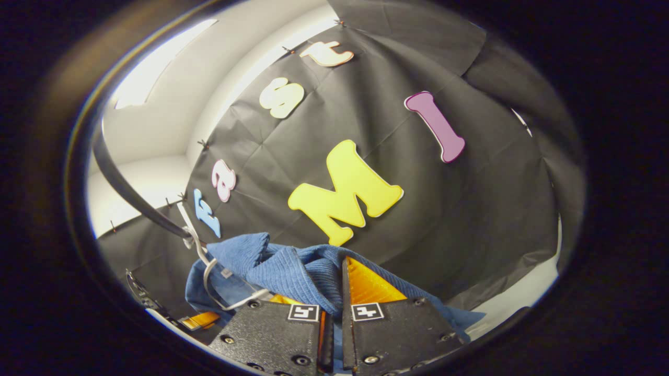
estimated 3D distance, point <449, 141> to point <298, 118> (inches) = 23.2
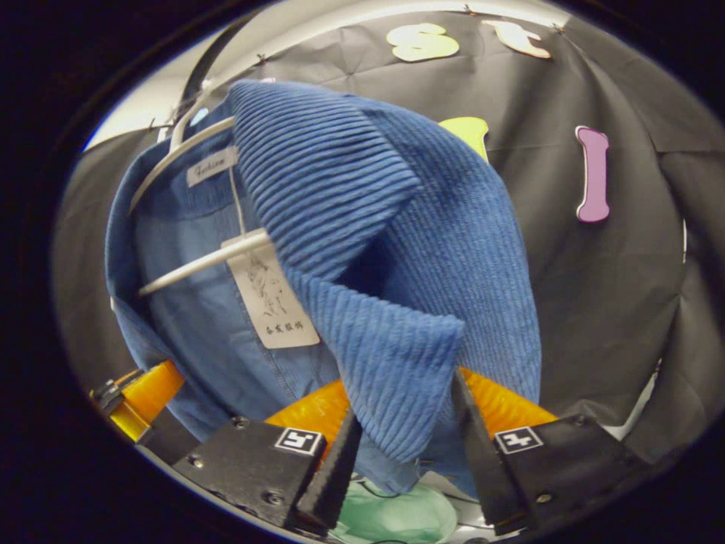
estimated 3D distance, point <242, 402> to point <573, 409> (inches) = 46.6
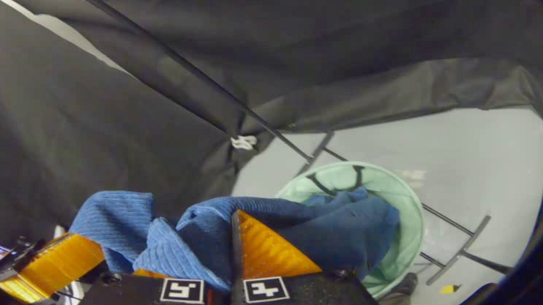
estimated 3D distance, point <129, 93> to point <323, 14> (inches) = 29.6
